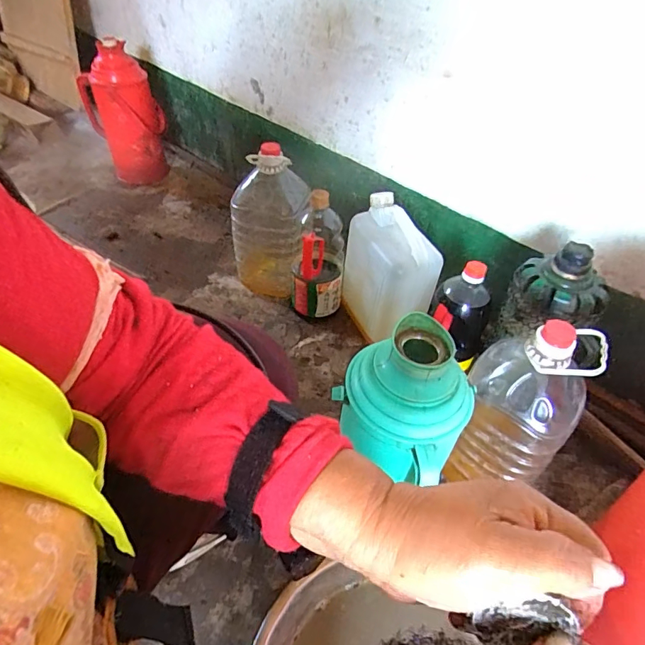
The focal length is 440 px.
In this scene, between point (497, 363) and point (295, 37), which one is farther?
point (295, 37)

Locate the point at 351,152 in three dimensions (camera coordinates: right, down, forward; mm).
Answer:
(69, -399, 1041)

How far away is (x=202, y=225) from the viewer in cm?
123.1

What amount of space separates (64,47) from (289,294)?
1.182 metres

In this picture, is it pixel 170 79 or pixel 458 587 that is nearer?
pixel 458 587

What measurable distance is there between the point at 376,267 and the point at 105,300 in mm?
639

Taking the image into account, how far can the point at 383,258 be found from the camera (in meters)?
0.818

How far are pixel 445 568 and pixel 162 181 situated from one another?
1.394 m

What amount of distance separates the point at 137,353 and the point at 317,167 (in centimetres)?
97.9

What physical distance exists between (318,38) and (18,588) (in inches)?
40.23

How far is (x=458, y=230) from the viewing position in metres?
0.949

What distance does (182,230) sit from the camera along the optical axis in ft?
4.109

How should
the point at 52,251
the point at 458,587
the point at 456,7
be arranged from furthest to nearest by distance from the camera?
the point at 456,7, the point at 52,251, the point at 458,587

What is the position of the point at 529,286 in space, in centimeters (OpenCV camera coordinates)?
(31.8, -5.5, 68.2)

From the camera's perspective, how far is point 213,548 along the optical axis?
2.186ft

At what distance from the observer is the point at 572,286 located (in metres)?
0.651

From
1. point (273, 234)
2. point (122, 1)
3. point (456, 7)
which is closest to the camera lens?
point (456, 7)

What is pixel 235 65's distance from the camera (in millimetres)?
1129

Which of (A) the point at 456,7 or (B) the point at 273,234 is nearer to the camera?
(A) the point at 456,7

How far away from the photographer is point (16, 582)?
5.45 inches

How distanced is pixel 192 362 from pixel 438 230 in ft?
2.696

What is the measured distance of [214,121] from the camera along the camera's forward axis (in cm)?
130.8

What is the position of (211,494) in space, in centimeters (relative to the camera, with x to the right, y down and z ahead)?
(-6.5, 10.0, 25.9)
